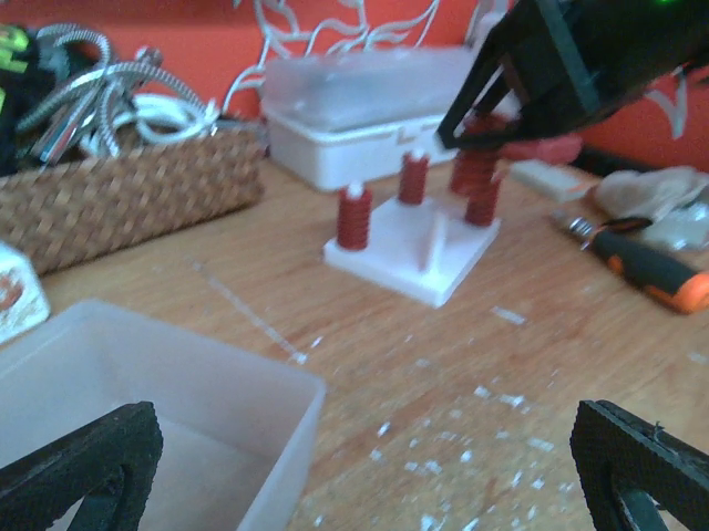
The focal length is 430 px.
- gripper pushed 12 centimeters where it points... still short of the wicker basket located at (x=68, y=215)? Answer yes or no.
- yes
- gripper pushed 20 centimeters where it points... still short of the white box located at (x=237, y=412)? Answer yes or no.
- no
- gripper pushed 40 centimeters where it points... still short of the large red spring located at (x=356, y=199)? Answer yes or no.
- no
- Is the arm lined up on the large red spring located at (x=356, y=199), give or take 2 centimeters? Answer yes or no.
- no
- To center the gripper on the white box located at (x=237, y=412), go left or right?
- left
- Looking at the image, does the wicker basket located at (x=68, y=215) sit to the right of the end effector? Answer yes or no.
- no
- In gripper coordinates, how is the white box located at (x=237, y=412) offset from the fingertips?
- left by 6.6 centimeters / down by 8.9 centimeters / forward by 9.5 centimeters
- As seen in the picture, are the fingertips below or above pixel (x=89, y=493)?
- above
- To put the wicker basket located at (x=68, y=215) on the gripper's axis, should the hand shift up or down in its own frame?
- down
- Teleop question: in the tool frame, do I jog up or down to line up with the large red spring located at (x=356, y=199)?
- down
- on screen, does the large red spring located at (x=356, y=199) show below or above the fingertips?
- above
